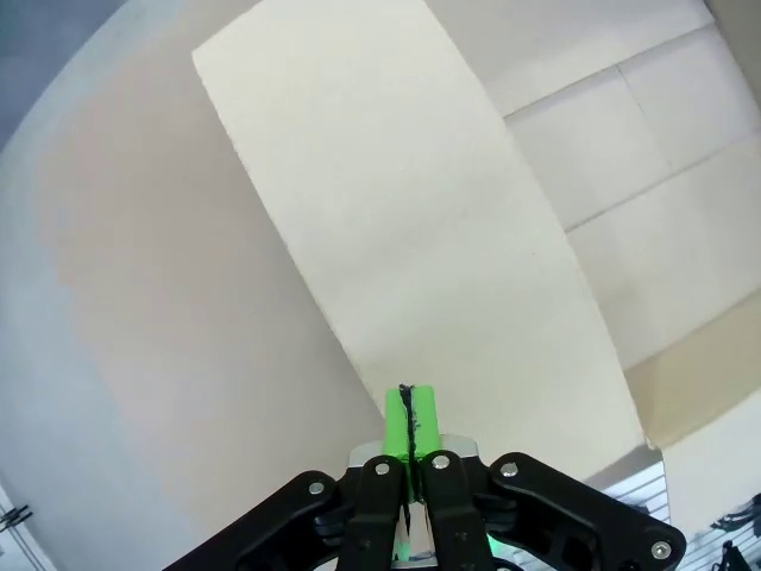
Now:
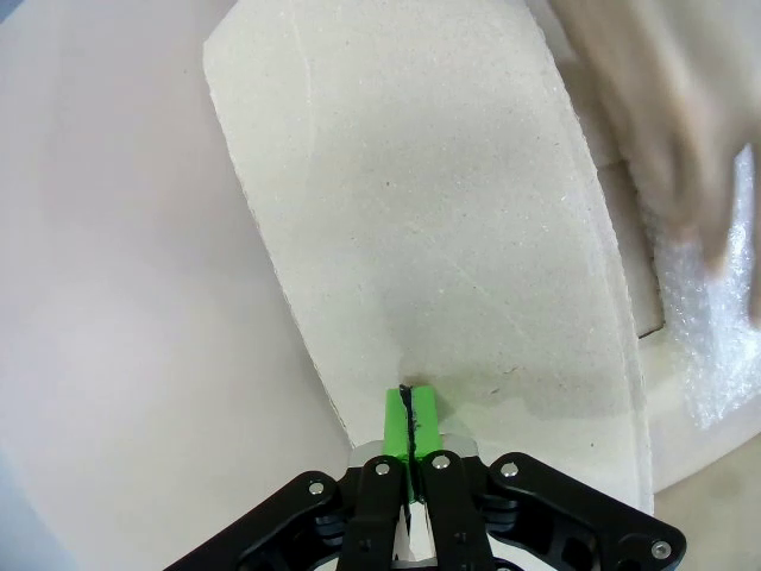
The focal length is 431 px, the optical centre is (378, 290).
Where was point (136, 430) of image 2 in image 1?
[239, 349]
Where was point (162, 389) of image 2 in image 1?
[260, 310]
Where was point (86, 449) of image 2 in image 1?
[197, 379]
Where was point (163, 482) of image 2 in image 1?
[261, 390]
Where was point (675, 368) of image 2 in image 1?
[630, 240]
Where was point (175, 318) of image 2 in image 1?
[268, 254]
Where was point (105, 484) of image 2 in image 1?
[212, 408]
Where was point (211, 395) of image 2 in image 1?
[296, 306]
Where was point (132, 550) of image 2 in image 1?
[232, 470]
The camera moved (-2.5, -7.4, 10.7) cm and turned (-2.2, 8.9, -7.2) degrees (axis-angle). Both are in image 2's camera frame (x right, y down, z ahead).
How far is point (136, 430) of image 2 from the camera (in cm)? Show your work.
In image 1: (239, 349)
Lens distortion: too large to triangulate
Depth: about 24.8 cm
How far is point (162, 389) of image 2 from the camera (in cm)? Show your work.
In image 1: (260, 310)
Lens distortion: too large to triangulate
Depth: about 23.9 cm
